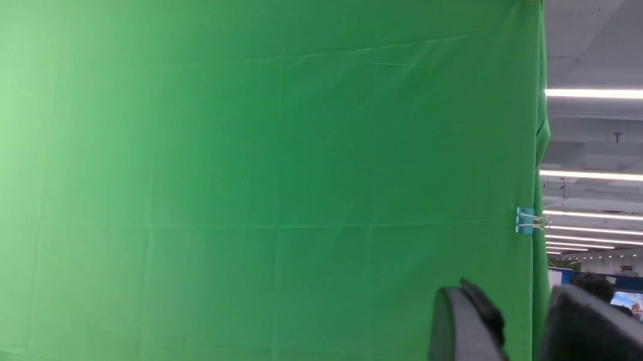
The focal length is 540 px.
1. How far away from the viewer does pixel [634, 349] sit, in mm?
Roughly 85mm.
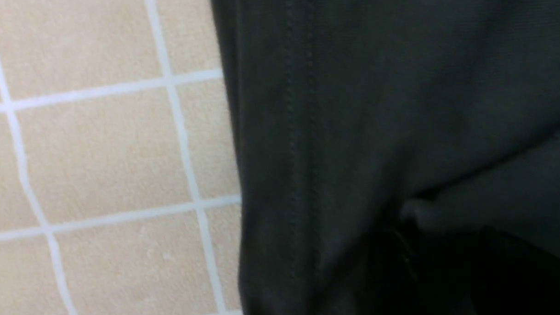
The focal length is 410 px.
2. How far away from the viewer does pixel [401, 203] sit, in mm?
Roughly 117mm.
